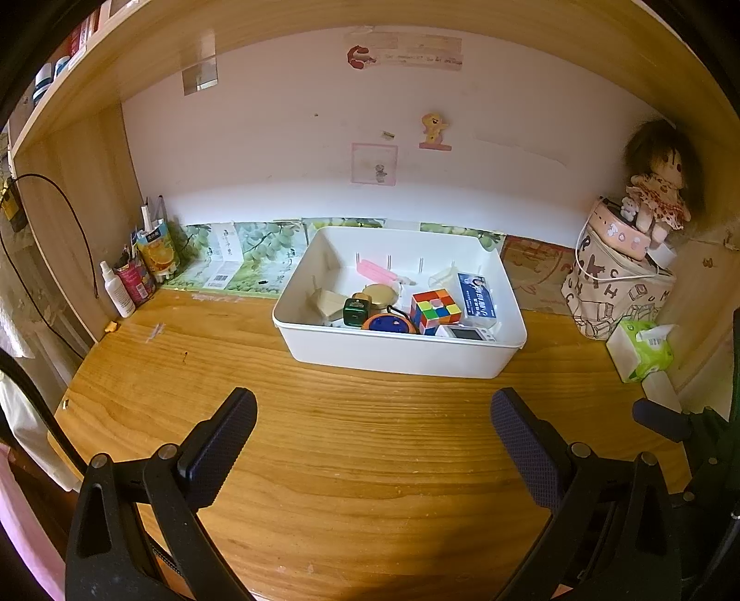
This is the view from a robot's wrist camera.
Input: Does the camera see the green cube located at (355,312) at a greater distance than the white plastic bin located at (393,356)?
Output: yes
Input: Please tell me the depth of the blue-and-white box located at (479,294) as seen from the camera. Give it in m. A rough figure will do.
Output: approximately 0.41 m
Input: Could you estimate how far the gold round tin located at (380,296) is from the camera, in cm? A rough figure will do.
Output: approximately 46 cm
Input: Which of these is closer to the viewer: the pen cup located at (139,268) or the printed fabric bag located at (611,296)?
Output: the printed fabric bag
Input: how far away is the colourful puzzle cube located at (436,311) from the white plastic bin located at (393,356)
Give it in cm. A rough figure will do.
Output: approximately 9 cm
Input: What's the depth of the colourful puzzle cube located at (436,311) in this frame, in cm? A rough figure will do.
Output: approximately 38 cm
